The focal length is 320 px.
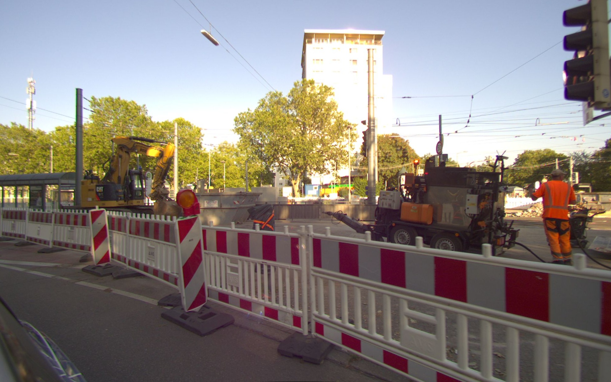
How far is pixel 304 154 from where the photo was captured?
41.9m

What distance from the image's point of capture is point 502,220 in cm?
598

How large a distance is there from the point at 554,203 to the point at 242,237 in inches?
325

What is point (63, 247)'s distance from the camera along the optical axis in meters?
7.92

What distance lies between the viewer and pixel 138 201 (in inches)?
688

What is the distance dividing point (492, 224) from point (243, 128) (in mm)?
42460

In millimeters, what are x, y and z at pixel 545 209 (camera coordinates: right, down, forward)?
(4568, 358, 5936)

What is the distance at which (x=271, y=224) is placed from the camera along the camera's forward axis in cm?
455

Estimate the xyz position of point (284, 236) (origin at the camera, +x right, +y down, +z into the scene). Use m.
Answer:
(-0.54, 1.53, 10.63)

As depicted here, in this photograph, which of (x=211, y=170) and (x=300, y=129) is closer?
(x=300, y=129)

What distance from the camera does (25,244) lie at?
948 centimetres

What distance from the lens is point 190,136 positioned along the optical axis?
61399 millimetres

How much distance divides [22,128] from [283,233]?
249 ft

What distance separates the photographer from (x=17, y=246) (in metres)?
9.32

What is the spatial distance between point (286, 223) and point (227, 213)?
2.85 metres

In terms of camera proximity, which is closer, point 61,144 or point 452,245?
point 452,245

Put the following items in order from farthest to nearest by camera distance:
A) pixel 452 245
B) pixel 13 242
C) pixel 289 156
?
pixel 289 156
pixel 13 242
pixel 452 245

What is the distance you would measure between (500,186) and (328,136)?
39979 mm

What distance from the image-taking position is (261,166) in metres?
46.9

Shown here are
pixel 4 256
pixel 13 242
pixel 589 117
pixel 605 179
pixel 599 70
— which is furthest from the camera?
pixel 605 179

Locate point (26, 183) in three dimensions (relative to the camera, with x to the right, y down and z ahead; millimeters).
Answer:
(-18328, -426, 21252)

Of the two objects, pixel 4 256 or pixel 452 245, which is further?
pixel 4 256

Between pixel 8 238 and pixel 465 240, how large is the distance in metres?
13.4
